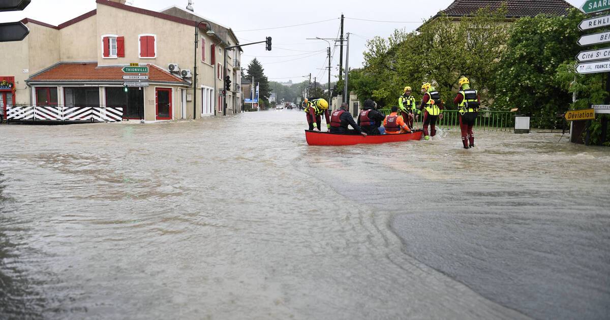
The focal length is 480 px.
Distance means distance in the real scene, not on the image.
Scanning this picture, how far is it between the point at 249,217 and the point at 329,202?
1174 mm

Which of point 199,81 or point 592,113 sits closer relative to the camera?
point 592,113

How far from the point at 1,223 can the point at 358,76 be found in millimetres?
42338

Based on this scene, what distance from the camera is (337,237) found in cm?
452

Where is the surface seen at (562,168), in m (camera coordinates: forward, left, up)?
(8.78, -4.71, -0.16)

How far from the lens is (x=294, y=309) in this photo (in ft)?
9.90

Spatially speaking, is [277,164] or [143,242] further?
[277,164]

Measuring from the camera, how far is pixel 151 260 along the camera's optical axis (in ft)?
12.7

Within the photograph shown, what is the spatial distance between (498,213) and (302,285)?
297cm

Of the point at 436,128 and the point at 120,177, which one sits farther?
the point at 436,128

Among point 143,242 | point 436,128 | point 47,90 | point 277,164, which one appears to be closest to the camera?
point 143,242

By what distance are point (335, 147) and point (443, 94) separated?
1706cm

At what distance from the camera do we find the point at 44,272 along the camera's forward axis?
142 inches

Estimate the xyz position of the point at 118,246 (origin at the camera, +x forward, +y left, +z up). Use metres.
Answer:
(4.25, 1.65, -0.77)

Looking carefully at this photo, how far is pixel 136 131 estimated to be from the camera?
19.7 metres

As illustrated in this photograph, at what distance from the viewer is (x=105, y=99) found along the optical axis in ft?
101

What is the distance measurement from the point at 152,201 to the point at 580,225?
4880 mm

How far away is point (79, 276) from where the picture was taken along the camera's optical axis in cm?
353

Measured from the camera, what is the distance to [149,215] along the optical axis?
5402 mm

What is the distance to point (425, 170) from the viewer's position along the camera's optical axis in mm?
8617

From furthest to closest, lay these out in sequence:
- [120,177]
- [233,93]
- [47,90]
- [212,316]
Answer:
[233,93] > [47,90] > [120,177] > [212,316]

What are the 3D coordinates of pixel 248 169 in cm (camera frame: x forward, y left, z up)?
(899, 105, -19)

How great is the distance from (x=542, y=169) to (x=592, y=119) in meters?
5.77
